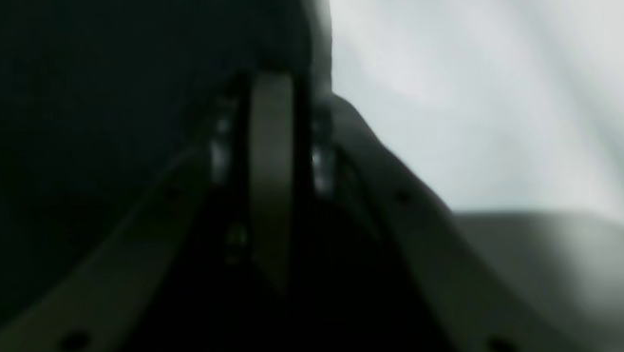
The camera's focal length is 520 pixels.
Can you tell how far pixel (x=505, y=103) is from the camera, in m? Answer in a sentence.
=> Seen from the camera, pixel (x=505, y=103) lies at a depth of 0.149 metres.
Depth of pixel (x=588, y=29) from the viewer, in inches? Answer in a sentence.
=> The distance between the lens and pixel (x=588, y=29) is 5.7 inches.
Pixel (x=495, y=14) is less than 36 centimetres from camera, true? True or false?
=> True
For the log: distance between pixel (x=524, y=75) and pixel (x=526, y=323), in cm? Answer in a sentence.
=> Going straight from pixel (x=524, y=75) to pixel (x=526, y=323) covers 10.2 centimetres.
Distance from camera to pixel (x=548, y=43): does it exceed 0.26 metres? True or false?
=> False
